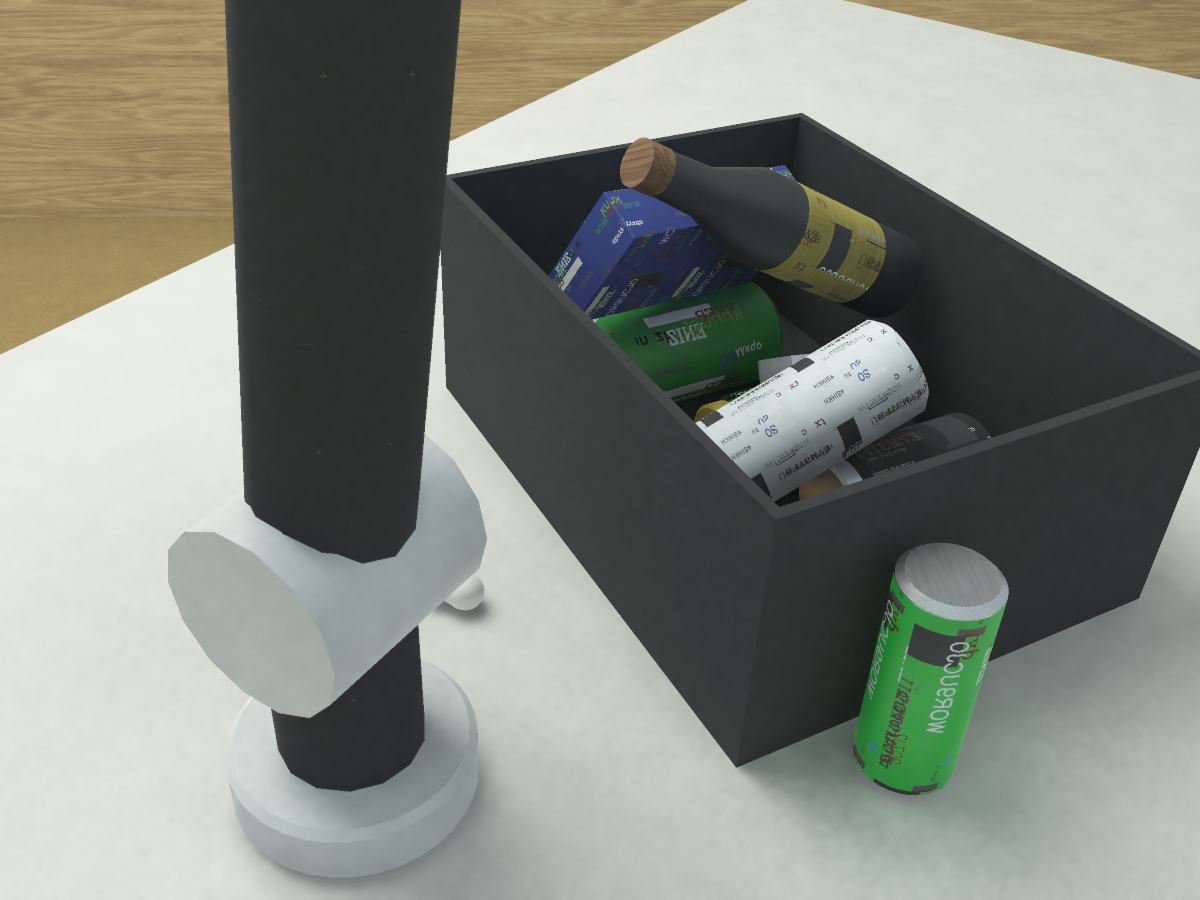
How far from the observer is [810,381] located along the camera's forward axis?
2.392ft

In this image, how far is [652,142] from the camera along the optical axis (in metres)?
0.71

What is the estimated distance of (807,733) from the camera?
67.4cm

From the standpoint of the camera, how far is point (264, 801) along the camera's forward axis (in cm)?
58.7

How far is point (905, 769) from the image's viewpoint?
0.63 meters

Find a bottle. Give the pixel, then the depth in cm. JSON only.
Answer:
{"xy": [783, 228], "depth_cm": 75.9}

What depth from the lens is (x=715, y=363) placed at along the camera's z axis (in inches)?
35.11

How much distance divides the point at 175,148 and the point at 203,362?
2.35m

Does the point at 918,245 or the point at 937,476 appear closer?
the point at 937,476

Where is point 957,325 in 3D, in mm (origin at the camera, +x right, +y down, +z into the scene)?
(245, -85, 852)

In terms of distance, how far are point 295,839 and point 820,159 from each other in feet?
2.04

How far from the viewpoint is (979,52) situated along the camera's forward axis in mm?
1615

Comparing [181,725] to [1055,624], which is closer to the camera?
[181,725]

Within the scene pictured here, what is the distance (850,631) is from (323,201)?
367mm

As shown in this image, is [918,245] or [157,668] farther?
[918,245]

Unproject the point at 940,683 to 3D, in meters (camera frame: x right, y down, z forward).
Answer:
(0.162, 0.111, 0.593)

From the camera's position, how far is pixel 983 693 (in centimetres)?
70.8

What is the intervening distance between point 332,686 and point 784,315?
2.061 ft
